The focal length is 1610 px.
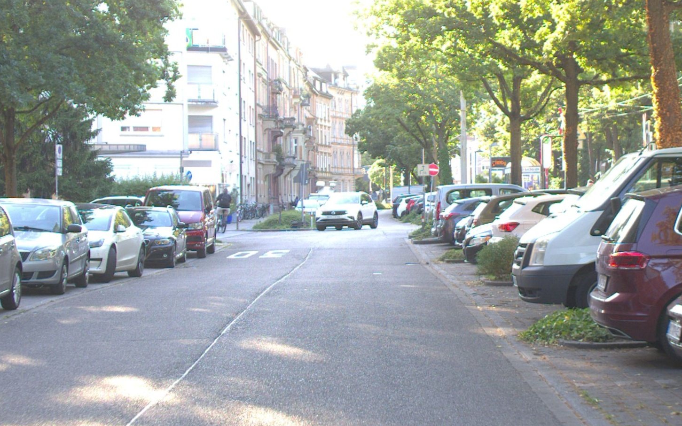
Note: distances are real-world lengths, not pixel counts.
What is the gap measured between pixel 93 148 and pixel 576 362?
58.3 meters

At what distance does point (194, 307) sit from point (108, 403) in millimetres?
9714

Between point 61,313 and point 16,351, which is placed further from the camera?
point 61,313

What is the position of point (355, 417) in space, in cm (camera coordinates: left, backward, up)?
(-10, -1105, -140)

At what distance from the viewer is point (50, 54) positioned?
38.2 meters

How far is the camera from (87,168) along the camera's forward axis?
232 feet

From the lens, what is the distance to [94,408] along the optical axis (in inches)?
453

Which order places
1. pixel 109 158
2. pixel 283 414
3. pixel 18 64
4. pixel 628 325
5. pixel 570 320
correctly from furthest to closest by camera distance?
1. pixel 109 158
2. pixel 18 64
3. pixel 570 320
4. pixel 628 325
5. pixel 283 414

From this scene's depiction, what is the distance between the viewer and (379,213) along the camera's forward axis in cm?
6848

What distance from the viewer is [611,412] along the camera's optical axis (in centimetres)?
1119

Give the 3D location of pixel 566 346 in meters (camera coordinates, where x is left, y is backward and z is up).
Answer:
(-2.20, -15.66, -1.30)

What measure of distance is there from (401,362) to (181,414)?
3.76 meters

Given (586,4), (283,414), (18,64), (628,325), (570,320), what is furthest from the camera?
(18,64)

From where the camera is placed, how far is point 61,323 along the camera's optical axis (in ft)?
62.7

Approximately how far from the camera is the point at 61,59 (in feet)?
126

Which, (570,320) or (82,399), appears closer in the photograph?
(82,399)

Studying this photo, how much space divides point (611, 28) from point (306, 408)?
84.7ft

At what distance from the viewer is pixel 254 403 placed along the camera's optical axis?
11695mm

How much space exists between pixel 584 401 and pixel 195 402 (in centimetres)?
286

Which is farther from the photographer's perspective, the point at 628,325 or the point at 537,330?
the point at 537,330

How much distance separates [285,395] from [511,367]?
9.39 feet

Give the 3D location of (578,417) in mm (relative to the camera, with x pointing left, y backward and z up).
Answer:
(-1653, -11187, -1419)

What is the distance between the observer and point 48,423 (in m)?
10.8
